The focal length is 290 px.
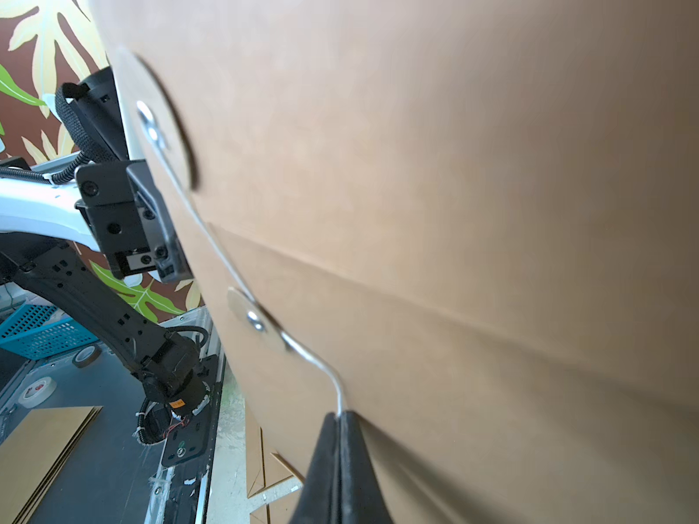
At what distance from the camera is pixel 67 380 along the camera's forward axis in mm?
675

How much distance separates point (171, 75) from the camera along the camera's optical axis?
6.5 centimetres

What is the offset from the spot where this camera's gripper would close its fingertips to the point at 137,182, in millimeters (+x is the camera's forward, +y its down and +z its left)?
(54, -89, 107)

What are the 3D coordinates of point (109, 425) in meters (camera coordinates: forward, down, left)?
(0.550, 0.295, 0.465)

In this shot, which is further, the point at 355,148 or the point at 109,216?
the point at 109,216

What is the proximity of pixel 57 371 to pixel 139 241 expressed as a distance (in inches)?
33.50

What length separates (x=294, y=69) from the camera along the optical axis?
0.046m

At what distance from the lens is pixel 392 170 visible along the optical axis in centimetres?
4.5

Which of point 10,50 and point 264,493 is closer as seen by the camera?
point 264,493

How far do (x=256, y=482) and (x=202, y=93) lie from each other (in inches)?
19.67

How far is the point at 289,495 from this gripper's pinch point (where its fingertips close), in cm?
40.0

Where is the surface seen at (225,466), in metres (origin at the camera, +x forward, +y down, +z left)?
(0.452, 0.297, 0.194)

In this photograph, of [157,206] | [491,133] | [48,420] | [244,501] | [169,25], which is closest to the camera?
[491,133]

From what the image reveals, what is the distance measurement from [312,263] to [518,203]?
41 mm

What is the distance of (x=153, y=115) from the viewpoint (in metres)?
0.075

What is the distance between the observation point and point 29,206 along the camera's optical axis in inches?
10.31

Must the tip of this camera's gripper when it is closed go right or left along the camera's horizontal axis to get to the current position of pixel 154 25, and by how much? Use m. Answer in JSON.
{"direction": "left", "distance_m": 0.039}

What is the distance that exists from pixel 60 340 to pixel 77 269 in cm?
54.1

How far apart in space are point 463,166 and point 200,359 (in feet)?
2.376

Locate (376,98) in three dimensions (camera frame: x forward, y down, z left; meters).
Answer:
(0.042, -0.022, -0.004)

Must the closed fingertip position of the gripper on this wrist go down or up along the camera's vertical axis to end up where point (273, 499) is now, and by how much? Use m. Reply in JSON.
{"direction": "down", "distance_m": 0.254}

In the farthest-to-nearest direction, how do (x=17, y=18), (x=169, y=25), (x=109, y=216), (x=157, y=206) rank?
(x=17, y=18)
(x=109, y=216)
(x=157, y=206)
(x=169, y=25)

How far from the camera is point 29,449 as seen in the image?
52.6 cm

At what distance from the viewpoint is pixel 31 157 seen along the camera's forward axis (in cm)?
53.8

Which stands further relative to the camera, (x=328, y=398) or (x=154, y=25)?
(x=328, y=398)

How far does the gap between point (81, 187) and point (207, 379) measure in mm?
520

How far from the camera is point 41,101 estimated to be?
50.5 centimetres
